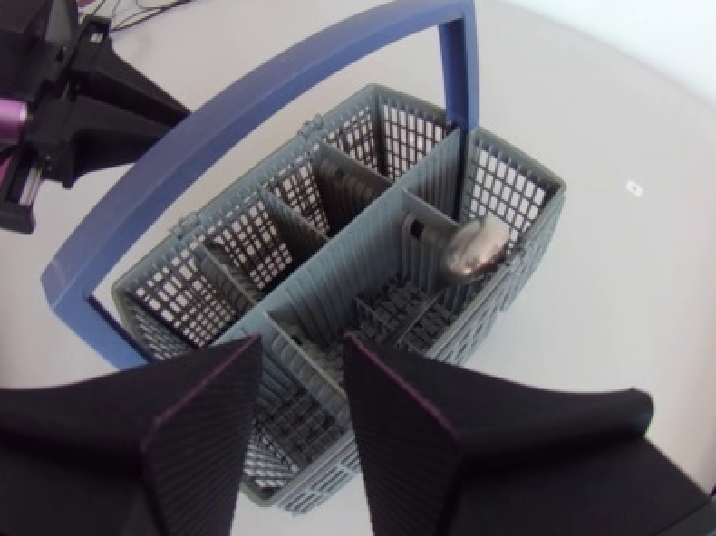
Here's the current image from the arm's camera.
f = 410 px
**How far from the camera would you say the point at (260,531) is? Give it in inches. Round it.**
About 9 in.

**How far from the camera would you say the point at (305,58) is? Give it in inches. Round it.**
About 5 in.

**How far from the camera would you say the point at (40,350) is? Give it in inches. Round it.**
About 12 in.

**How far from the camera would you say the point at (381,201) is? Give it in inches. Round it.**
About 9 in.

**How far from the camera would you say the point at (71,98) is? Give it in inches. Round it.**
About 7 in.

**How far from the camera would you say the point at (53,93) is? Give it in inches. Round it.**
About 6 in.

